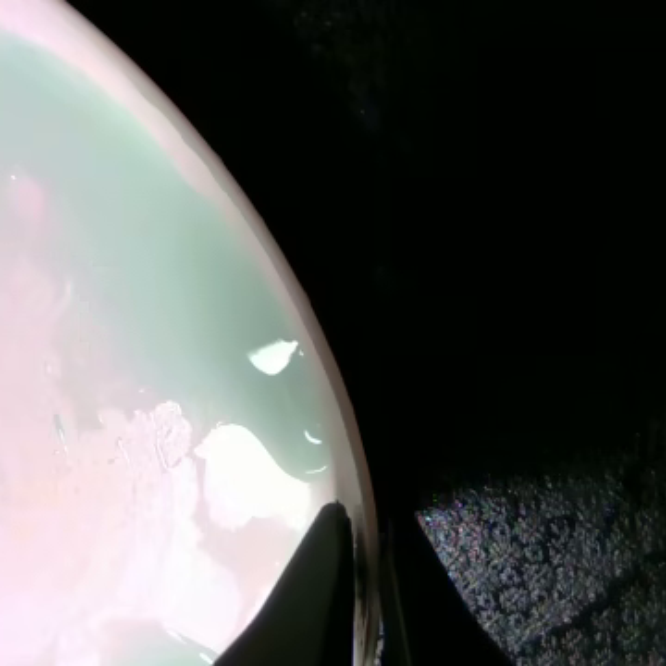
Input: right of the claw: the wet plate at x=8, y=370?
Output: no
